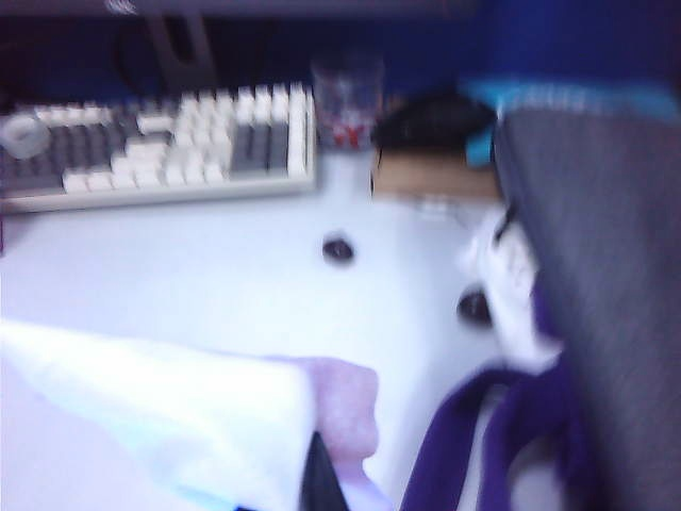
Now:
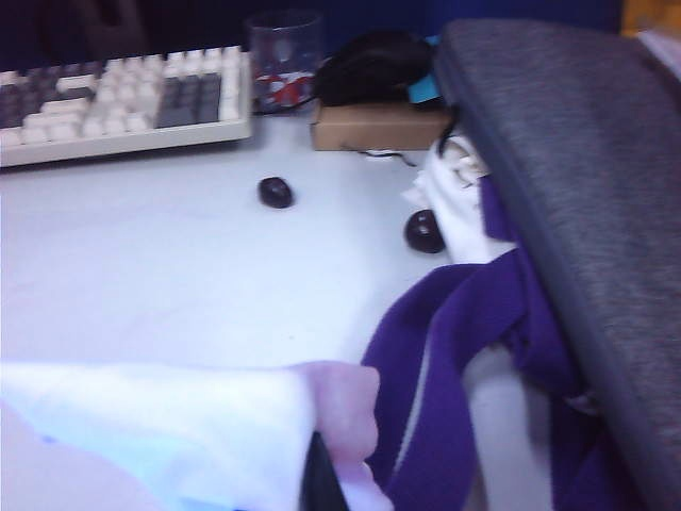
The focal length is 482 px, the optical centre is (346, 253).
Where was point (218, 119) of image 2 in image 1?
[287, 174]
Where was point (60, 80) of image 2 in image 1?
[141, 121]
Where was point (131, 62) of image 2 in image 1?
[205, 103]
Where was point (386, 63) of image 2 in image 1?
[447, 124]
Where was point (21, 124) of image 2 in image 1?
[111, 168]
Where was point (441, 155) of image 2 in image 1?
[496, 247]
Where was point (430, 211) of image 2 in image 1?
[482, 296]
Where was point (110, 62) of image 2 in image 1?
[185, 100]
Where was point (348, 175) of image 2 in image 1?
[404, 232]
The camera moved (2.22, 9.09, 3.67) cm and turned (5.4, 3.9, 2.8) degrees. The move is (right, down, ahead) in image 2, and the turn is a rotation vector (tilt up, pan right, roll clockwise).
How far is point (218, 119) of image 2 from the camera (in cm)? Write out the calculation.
Match in image 1: (287, 174)
Lens distortion: small
With the camera's turn undone = (287, 174) rotated by (-5.4, -3.9, -2.8) degrees = (251, 223)
Shift in y = 223 - 119 = 104 px
Pixels from centre = 223 - 253 = -30 px
Depth = (focal length × move down - pixels from centre × move ahead) / shift = (482 × 9.09 - (-30) × 3.67) / 104 = (4381.38 - (-110.1)) / 104 = 4491.48 / 104 = 43.2 cm
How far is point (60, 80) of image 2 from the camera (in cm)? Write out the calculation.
Match in image 1: (141, 121)
Lens distortion: small
With the camera's turn undone = (141, 121) rotated by (-5.4, -3.9, -2.8) degrees = (100, 176)
Shift in y = 176 - 80 = 96 px
Pixels from centre = 176 - 253 = -77 px
Depth = (focal length × move down - pixels from centre × move ahead) / shift = (482 × 9.09 - (-77) × 3.67) / 96 = (4381.38 - (-282.59)) / 96 = 4663.97 / 96 = 48.6 cm
